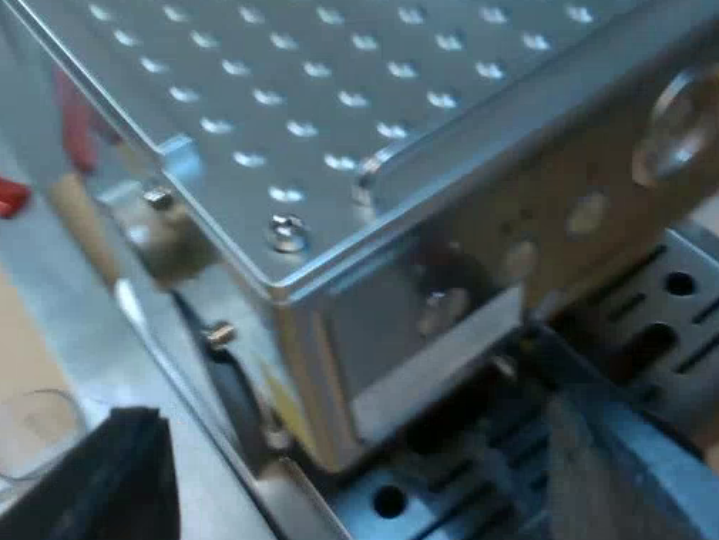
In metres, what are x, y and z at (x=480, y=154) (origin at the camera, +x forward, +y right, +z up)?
(0.217, 0.030, 0.029)

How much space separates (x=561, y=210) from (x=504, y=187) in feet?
0.128

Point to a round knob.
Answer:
(685, 121)

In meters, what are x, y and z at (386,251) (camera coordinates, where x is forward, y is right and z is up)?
(0.212, 0.007, 0.005)

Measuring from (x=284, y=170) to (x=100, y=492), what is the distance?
0.450 feet

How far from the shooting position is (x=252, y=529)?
1.479ft

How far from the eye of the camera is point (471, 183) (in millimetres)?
216

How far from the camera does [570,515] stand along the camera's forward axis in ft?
0.378

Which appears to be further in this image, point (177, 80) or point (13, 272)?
point (13, 272)

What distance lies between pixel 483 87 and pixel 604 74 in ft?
0.106

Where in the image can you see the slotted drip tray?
[678, 328]

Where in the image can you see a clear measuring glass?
(23, 435)

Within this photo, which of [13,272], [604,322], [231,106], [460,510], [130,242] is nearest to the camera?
[231,106]

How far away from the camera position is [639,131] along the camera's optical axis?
25.9 centimetres

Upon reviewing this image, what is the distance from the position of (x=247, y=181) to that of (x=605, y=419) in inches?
5.22

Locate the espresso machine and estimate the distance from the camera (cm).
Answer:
(350, 57), 24.0 cm

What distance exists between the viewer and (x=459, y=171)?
214 mm

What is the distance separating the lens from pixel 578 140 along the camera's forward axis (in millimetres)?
237

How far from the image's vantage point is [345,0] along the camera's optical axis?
255 mm

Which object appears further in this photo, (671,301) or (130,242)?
(671,301)

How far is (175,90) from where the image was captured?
234 mm
